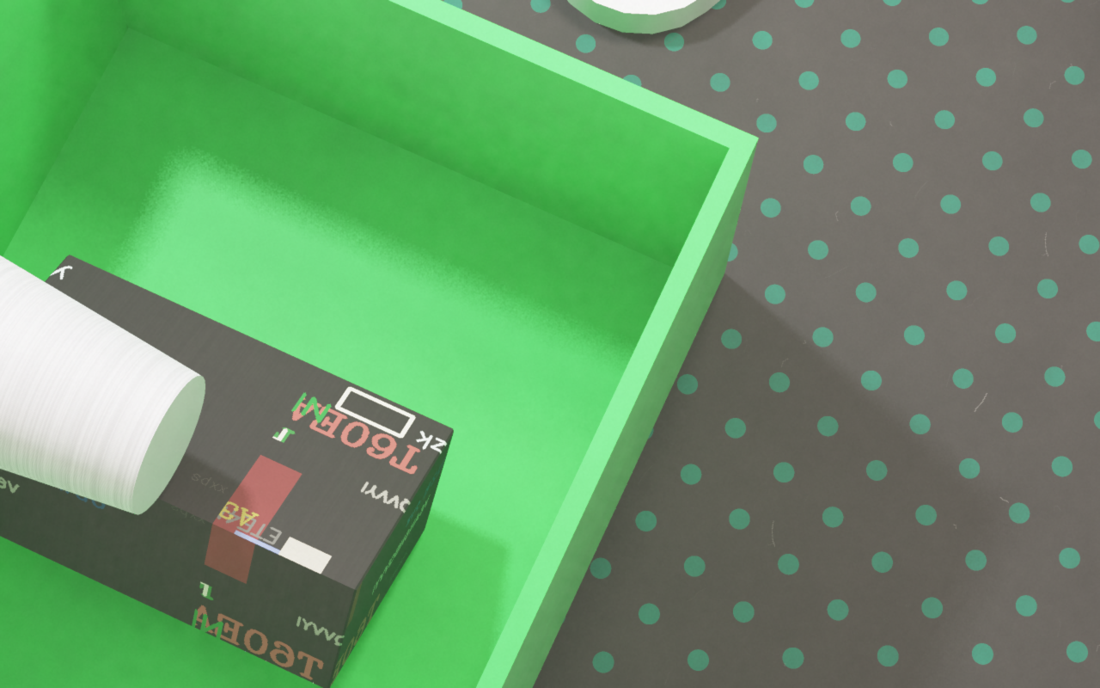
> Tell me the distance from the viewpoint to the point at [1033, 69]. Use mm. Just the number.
1085
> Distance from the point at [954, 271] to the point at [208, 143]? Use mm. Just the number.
337
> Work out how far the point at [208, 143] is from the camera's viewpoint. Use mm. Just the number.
1071
